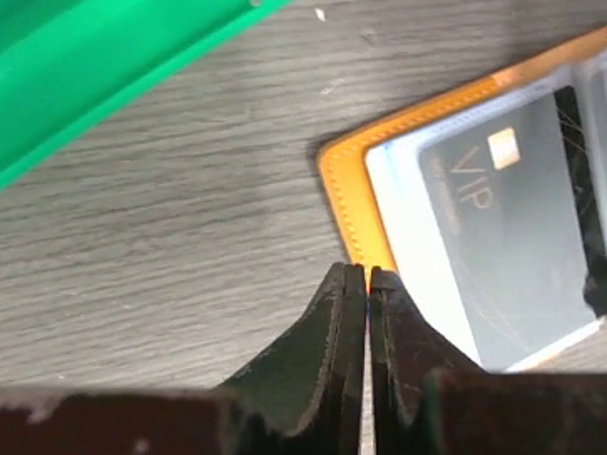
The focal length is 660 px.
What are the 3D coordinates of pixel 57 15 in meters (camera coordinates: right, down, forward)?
(-0.042, -0.037, 0.117)

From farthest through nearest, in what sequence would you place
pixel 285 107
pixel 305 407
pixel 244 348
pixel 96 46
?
1. pixel 244 348
2. pixel 285 107
3. pixel 96 46
4. pixel 305 407

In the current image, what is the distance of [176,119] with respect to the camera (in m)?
0.17

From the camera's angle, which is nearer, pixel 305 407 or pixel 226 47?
pixel 305 407

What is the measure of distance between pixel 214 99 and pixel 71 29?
0.06 metres

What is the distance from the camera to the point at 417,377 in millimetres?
84

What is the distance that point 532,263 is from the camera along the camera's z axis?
208mm

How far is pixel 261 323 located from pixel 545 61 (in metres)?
0.12

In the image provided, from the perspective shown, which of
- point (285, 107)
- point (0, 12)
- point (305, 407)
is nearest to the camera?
point (305, 407)

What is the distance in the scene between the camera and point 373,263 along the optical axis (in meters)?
0.20

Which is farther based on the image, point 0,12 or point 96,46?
point 0,12

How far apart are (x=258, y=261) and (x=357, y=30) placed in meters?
0.07

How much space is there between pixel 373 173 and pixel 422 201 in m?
0.02

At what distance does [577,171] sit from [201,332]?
126mm

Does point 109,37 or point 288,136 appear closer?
point 109,37

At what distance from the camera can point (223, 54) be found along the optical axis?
6.65 inches

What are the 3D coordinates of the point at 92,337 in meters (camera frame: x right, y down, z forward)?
(-0.057, 0.030, 0.187)

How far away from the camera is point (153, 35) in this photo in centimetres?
12.7

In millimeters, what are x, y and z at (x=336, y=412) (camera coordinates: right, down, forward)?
(4, 21, 76)

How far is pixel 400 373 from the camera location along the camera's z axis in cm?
8.5

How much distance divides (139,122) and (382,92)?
0.07 meters

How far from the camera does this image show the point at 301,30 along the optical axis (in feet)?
0.56

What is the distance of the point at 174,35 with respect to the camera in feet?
0.42
